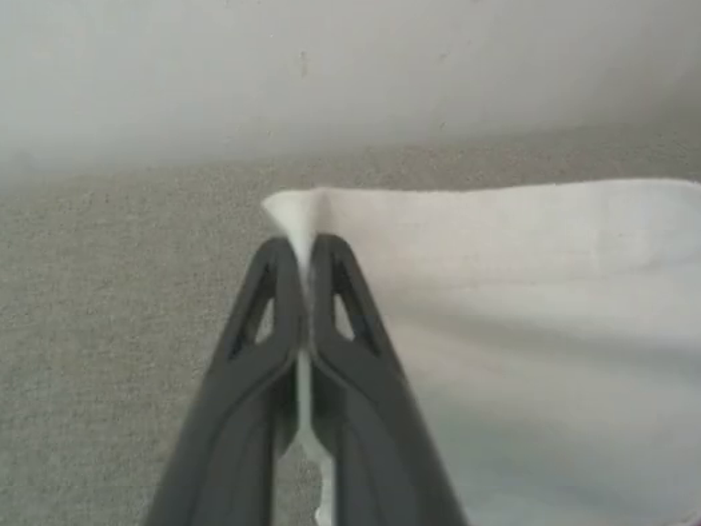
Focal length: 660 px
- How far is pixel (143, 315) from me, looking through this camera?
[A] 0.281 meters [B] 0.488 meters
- [A] 0.281 meters
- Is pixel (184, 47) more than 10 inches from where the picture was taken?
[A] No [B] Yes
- [B] Yes
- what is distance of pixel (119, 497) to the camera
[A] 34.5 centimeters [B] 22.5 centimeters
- [B] 22.5 centimeters
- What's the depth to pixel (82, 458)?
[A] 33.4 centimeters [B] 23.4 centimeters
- [B] 23.4 centimeters
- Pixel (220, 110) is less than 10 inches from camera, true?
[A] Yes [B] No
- [B] No
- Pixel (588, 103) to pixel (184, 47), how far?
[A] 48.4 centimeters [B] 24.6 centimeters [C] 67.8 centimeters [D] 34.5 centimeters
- [D] 34.5 centimeters
